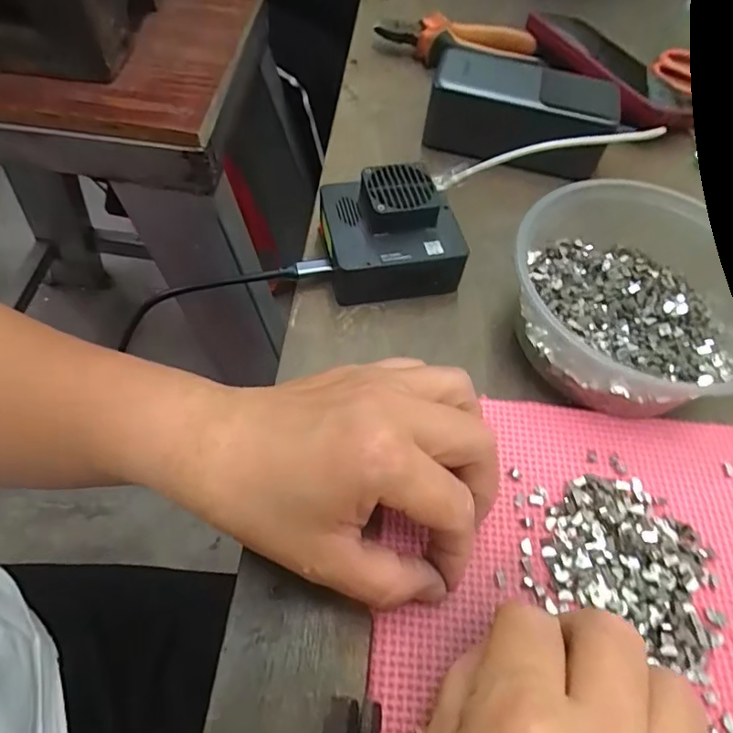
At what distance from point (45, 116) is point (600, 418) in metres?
0.503

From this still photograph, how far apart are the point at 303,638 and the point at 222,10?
0.653 m

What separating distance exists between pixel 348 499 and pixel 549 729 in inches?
3.36

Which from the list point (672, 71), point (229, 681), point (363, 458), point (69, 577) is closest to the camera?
point (363, 458)

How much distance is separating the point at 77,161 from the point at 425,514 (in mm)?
484

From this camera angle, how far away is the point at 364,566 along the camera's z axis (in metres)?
0.190

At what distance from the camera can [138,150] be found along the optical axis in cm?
46.7

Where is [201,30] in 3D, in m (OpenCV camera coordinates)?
(-0.178, -0.362, 0.560)

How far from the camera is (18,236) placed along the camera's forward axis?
3.327ft

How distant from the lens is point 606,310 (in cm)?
31.4

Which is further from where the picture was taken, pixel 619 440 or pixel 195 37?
pixel 195 37

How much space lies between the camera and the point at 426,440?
0.639 feet

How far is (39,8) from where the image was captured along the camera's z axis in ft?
1.400

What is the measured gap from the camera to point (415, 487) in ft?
0.586

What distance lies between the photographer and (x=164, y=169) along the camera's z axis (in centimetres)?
48.1

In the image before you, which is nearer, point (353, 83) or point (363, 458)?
point (363, 458)

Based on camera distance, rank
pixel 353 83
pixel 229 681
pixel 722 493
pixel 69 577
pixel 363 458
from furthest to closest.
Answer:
pixel 353 83, pixel 69 577, pixel 722 493, pixel 229 681, pixel 363 458

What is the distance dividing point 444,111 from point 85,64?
33.7cm

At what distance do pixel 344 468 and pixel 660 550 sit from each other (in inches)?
5.98

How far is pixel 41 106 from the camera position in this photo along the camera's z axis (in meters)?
0.453

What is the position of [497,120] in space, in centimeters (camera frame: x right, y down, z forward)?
(9.6, -18.1, 38.2)

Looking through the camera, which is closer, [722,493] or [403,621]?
[403,621]

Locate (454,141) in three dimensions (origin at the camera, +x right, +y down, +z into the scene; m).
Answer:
(0.067, -0.171, 0.395)
